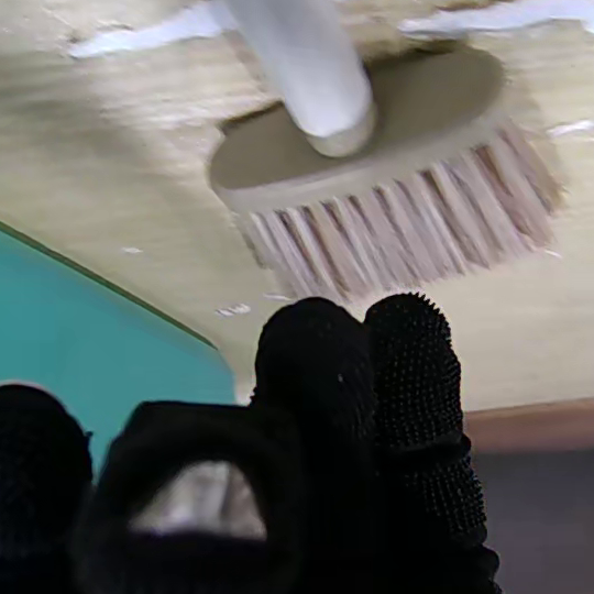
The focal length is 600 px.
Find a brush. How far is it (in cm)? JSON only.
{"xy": [382, 175], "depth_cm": 14.2}
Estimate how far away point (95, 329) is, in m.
0.211
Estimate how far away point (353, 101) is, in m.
0.128
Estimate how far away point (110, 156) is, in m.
0.165
